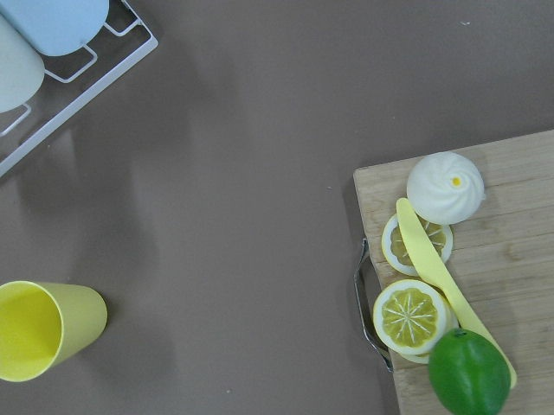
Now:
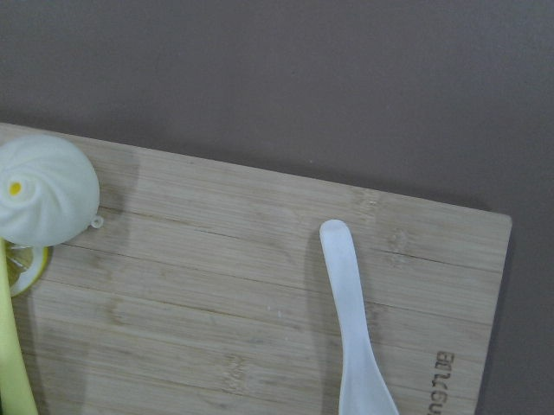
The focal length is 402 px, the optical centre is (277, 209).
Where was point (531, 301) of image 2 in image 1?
out of view
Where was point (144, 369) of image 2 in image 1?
[547, 284]
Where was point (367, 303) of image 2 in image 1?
out of view
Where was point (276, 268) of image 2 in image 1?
out of view
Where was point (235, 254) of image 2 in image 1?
out of view
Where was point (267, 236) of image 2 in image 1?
out of view
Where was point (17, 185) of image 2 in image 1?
[456, 179]
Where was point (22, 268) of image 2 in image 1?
[441, 245]
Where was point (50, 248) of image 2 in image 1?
[452, 227]
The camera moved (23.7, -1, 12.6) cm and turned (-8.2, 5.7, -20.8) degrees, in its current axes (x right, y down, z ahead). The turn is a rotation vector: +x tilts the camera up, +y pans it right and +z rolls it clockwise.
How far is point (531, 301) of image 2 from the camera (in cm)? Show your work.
In image 1: out of view, so can't triangulate
Estimated depth ≈ 24.5 cm
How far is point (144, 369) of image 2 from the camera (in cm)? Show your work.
In image 1: (547, 284)
Lens distortion: small
With the camera's turn undone = (547, 284) rotated by (8.2, -5.7, 20.8) degrees = (456, 300)
Shift in x = 456 − 144 = 312 px
Pixels from centre = 456 − 277 = 179 px
Depth = (focal length × move right − pixels from centre × move ahead) / shift = (402 × 23.7 − 179 × 12.6) / 312 = (9527.4 − 2255.4) / 312 = 7272 / 312 = 23.3 cm
